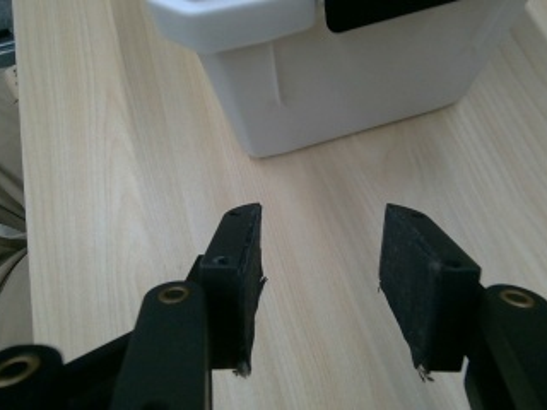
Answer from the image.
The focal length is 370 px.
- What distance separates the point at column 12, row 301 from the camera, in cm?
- 33.1 cm
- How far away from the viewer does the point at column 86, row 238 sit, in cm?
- 24.5 cm
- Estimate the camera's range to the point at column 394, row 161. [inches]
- 9.6 in
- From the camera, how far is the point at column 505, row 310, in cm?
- 6.3 cm
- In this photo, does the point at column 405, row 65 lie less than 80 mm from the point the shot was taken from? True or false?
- false
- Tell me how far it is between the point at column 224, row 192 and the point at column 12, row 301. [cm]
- 23.4 cm
